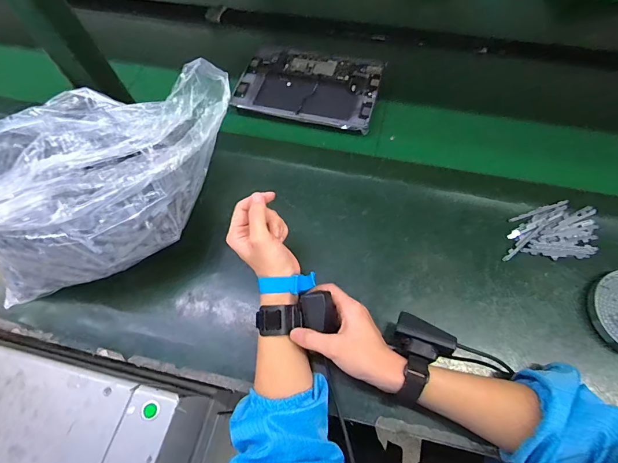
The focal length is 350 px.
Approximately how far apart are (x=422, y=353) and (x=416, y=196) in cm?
24.8

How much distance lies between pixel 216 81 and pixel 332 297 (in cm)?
33.5

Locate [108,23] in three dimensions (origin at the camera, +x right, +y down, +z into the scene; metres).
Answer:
(-0.460, -0.480, 0.847)

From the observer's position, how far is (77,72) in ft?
1.717

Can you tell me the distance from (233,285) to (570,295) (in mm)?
473

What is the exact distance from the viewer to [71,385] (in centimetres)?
52.3

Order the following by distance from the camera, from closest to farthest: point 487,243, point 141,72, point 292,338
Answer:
1. point 292,338
2. point 487,243
3. point 141,72

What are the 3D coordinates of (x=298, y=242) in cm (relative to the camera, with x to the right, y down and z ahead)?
(-1.5, 1.7, 54.4)

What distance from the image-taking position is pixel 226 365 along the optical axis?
47.3cm

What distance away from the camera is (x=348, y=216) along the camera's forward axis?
542 mm

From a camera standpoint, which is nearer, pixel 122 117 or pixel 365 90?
pixel 122 117

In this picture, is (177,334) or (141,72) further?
(141,72)

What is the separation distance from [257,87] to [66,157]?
33.9cm

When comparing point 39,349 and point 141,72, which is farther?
point 141,72

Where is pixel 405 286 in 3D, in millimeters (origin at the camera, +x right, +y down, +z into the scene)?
(138, 78, 487)

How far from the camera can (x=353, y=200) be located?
548 millimetres

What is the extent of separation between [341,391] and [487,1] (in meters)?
0.832

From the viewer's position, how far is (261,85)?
25.40 inches

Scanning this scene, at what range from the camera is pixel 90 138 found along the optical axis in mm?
458

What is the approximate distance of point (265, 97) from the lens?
633 mm

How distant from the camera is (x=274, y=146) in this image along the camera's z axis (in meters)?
0.604

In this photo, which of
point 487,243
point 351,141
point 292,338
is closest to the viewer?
point 292,338

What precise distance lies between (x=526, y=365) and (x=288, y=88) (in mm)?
575
